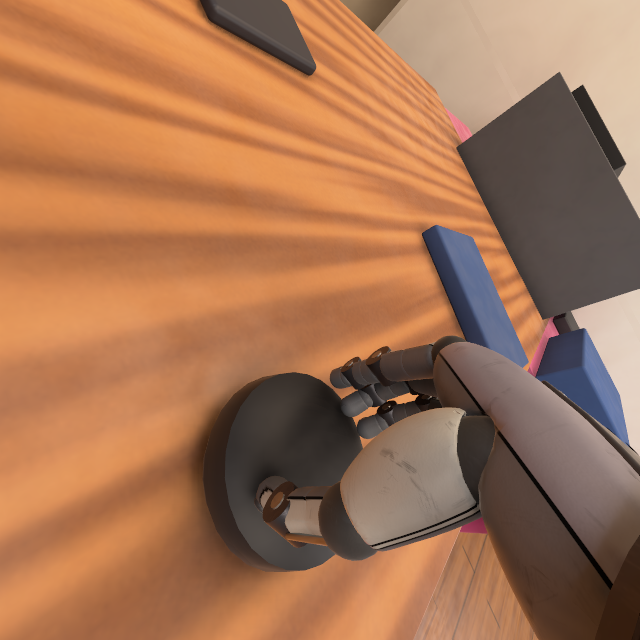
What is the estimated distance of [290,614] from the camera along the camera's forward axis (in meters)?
0.15

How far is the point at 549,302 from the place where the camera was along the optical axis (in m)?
0.82

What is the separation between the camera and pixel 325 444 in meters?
0.16

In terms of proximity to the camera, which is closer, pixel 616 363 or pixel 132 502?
pixel 132 502

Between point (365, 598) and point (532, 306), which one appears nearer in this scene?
point (365, 598)

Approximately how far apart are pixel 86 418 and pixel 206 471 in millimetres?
51

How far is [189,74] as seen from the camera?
0.798 ft

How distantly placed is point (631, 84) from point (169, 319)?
1.52 meters

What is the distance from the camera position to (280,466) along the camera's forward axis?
139mm

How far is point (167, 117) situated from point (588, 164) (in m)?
0.88

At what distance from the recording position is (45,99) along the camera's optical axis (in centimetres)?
16.2

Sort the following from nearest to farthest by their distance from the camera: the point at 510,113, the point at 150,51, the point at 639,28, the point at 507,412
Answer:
the point at 507,412 → the point at 150,51 → the point at 510,113 → the point at 639,28

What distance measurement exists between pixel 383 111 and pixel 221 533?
0.61m

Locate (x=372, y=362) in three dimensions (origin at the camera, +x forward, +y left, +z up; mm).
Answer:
(148, -23, -19)

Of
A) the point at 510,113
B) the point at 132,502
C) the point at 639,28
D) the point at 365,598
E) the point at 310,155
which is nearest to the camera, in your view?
the point at 132,502

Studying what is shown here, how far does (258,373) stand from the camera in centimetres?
19.0

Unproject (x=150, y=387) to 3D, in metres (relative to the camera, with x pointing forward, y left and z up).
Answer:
(0.148, 0.076, -0.030)

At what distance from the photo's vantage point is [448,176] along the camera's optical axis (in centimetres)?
69.5

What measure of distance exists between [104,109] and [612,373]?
1.57 meters

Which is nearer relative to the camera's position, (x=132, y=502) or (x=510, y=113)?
(x=132, y=502)

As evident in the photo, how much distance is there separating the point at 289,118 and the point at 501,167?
28.17 inches

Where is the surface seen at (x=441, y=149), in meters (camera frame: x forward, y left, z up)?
(0.744, -0.273, 0.383)

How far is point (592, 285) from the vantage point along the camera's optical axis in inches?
29.93
